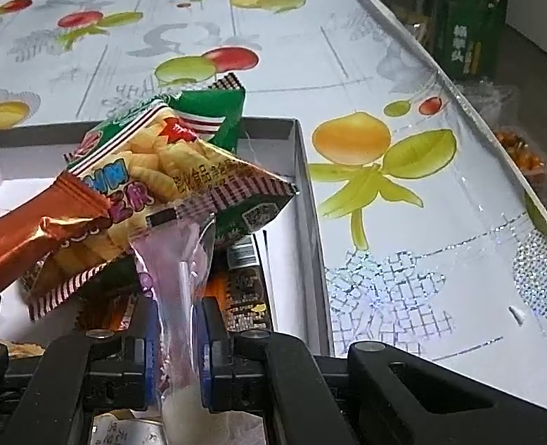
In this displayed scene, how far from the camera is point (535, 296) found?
0.219 meters

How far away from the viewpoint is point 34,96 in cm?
40.6

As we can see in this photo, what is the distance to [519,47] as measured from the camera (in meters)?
2.387

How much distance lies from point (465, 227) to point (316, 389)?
8.26 inches

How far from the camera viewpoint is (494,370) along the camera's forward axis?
0.668 feet

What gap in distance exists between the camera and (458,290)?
0.239 m

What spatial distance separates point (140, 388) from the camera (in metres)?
0.089

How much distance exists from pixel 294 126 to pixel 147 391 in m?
0.226

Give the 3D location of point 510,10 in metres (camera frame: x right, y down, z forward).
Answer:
(1.356, -1.111, 2.527)

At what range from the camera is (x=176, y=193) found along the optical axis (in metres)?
0.194

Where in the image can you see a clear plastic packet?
(176,280)

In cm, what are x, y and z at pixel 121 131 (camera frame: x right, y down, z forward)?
(-6.1, -3.7, 20.5)

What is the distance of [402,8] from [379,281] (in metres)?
1.365

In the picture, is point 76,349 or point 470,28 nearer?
point 76,349

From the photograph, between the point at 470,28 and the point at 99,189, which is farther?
the point at 470,28

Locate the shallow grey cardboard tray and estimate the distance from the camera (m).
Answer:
[309, 210], 0.243 m

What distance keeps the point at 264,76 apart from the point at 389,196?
0.588 feet

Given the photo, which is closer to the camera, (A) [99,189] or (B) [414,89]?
(A) [99,189]

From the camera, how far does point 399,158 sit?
320 millimetres
